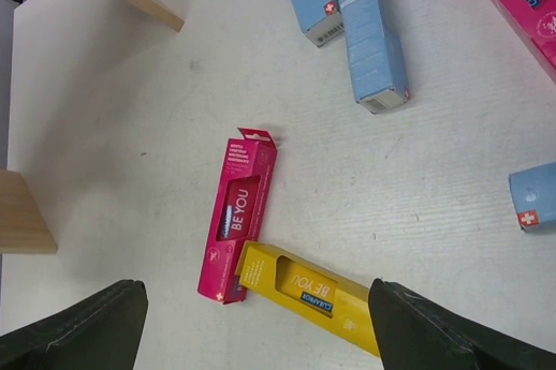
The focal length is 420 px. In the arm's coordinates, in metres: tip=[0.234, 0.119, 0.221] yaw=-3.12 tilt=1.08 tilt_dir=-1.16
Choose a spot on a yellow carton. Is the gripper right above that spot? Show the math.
Yellow carton: pixel (331, 300)
Spot straight below the gripper: (421, 271)
Offset right in the image ~ -0.066 m
Offset up in the image ~ -0.025 m
Image right, in the arm's axes = (cos(yaw), sin(yaw)) = (cos(-3.12), sin(-3.12)) = (-1.000, -0.022)
Image up, in the arm's axes = (-sin(yaw), cos(yaw)) = (0.022, -1.000)
Move = offset right * image right + offset up * image up = -0.066 * (-1.000, -0.022) + (-0.025) * (0.022, -1.000) = (0.065, 0.026) m
Target = tip + move = (0.234, 0.119) + (0.065, 0.026) = (0.299, 0.145) m
Distance to move = sqrt(0.065**2 + 0.026**2) = 0.070 m
Lined up (within 0.02 m)? 0.070 >= 0.02, so no
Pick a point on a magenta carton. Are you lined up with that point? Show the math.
Magenta carton: pixel (250, 156)
Spot straight below the gripper: (421, 271)
Offset right in the image ~ -0.146 m
Offset up in the image ~ 0.108 m
Image right, in the arm's axes = (cos(yaw), sin(yaw)) = (cos(-3.12), sin(-3.12)) = (-1.000, -0.022)
Image up, in the arm's axes = (-sin(yaw), cos(yaw)) = (0.022, -1.000)
Move = offset right * image right + offset up * image up = -0.146 * (-1.000, -0.022) + 0.108 * (0.022, -1.000) = (0.148, -0.105) m
Target = tip + move = (0.234, 0.119) + (0.148, -0.105) = (0.382, 0.014) m
Distance to move = sqrt(0.148**2 + (-0.105)**2) = 0.181 m
Lined up (within 0.02 m)? 0.181 >= 0.02, so no
